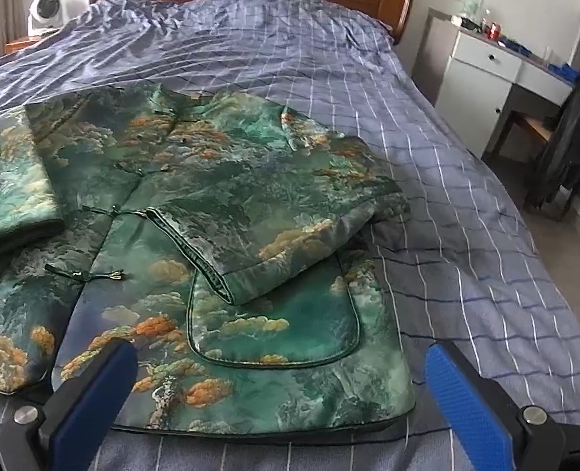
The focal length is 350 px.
Prompt: distance camera the point at (370, 455)
In cm, please. Digits only.
Response: 23.1

Prompt: Work out how far the point at (546, 228) is from the point at (441, 30). In cm, please. Digits only.
Response: 125.0

Prompt: Please tell me whether the point at (299, 369) or the point at (240, 41) is farther from the camera.
Response: point at (240, 41)

